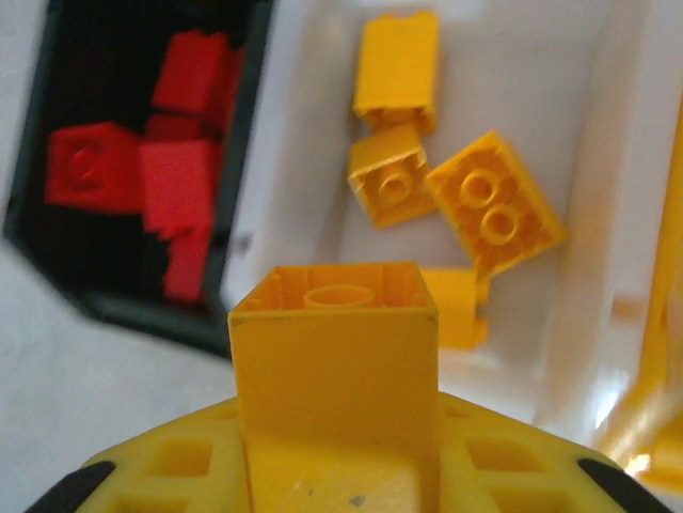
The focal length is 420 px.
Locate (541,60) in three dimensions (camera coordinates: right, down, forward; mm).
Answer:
(91, -88, 184)

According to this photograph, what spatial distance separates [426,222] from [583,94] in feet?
0.28

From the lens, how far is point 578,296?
0.13 metres

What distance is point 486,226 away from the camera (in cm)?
16.0

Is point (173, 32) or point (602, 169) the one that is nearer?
point (602, 169)

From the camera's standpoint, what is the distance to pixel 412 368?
0.06 metres

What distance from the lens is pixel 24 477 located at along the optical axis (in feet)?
0.90

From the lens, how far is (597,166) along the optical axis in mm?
135

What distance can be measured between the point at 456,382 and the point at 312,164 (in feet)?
0.38

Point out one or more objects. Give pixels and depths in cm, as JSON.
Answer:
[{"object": "yellow brick", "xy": [333, 354], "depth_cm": 6.2}, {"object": "black bin", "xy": [97, 55], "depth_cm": 20.2}, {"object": "white bin", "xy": [576, 119], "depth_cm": 17.9}]

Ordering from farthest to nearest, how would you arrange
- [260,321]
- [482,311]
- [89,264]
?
1. [89,264]
2. [482,311]
3. [260,321]

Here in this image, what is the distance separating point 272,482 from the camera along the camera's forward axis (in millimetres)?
67

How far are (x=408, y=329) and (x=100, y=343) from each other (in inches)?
10.26

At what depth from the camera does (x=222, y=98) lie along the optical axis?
21.6 cm

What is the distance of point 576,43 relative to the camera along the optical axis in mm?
175

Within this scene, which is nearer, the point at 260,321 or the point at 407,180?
the point at 260,321

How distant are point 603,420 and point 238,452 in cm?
10.0

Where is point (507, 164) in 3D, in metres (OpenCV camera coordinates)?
(0.064, -0.035, 0.157)
